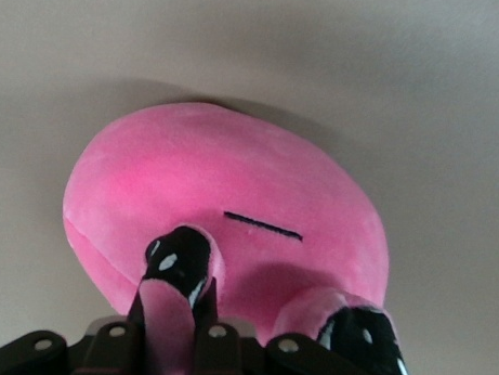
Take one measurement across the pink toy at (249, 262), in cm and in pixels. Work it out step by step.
Real size ≈ 13.9 cm
Opposite edges: (103, 293), (384, 235)
Size in the image = √((384 - 103)² + (293 - 235)²) = 287 px
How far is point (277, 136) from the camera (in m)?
0.230
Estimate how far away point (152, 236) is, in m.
0.181
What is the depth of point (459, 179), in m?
0.316
